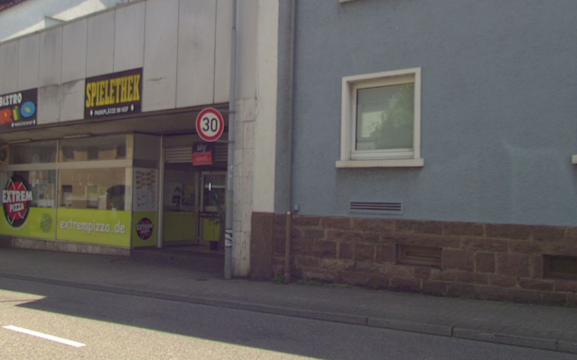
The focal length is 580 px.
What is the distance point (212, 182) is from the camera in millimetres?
19138

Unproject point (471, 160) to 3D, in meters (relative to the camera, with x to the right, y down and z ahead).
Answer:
(2.57, -0.27, 8.79)

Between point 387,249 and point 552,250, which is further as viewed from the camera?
point 387,249

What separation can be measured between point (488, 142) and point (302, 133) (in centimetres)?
299

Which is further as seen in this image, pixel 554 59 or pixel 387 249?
pixel 387 249

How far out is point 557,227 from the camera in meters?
8.13

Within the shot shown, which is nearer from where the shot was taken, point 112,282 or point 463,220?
point 463,220

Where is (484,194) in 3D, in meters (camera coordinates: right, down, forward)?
(2.72, 0.20, 8.68)

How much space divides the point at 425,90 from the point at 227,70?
12.4 ft

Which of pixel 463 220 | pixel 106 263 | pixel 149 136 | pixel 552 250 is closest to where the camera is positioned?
pixel 552 250

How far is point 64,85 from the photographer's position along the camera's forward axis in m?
14.0

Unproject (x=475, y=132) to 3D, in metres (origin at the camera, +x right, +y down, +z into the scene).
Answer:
(2.61, -0.66, 8.74)

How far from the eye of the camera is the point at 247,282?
10.4m

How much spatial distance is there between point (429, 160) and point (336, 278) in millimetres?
2368

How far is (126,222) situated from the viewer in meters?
14.5

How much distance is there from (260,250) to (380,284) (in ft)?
7.37

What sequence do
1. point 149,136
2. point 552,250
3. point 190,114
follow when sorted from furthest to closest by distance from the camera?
point 149,136, point 190,114, point 552,250

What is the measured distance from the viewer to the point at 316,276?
9878 mm

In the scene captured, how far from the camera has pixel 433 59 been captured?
9.12 m

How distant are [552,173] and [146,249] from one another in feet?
32.6

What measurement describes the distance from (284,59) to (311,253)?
3.38 metres

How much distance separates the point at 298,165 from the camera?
10209mm

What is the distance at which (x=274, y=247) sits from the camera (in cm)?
1033
